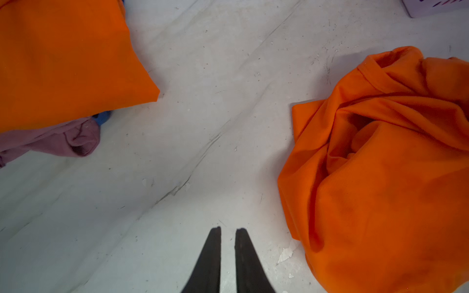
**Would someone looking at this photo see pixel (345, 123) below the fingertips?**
No

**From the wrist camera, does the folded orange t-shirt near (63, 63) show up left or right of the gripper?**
Left

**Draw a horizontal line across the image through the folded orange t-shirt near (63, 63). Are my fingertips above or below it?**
Below

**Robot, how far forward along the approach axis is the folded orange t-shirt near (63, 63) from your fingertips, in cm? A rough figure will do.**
About 12 centimetres

